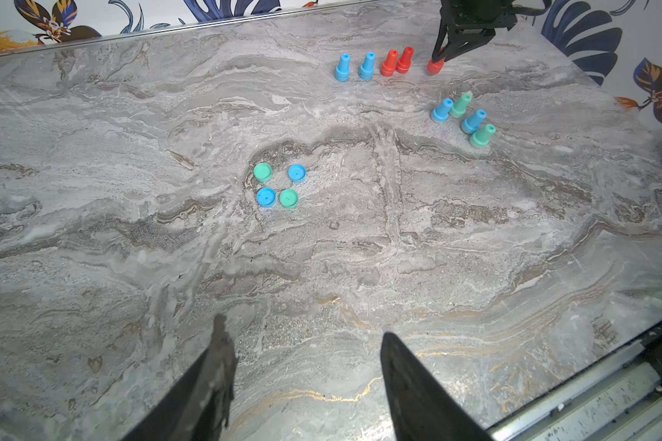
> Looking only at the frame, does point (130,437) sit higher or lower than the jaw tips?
lower
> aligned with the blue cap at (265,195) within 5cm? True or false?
false
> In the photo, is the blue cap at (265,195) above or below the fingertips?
above
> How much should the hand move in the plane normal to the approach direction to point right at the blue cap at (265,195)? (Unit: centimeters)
5.9cm left; 5.4cm down
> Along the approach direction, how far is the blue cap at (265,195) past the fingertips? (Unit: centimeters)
25.5cm
